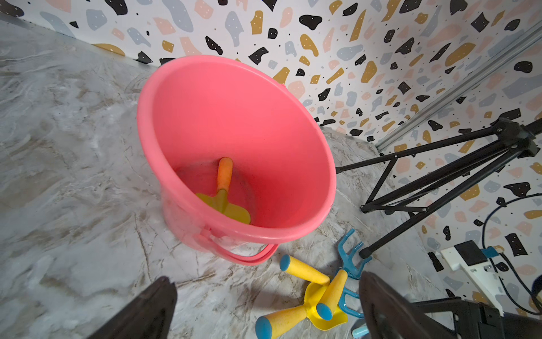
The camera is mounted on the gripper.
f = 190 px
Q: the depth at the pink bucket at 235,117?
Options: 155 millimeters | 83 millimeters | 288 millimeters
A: 288 millimeters
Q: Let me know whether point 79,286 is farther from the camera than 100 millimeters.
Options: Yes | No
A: Yes
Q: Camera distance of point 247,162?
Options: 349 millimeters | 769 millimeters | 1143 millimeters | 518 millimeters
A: 349 millimeters
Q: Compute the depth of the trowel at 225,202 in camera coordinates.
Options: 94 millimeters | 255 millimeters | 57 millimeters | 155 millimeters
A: 255 millimeters
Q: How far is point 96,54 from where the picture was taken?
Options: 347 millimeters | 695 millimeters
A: 347 millimeters
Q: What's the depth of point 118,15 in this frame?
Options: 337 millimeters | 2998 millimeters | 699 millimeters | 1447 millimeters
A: 337 millimeters
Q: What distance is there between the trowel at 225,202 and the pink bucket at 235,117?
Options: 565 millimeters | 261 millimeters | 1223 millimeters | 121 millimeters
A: 121 millimeters
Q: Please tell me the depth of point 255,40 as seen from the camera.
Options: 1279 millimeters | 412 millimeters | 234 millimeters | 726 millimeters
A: 412 millimeters
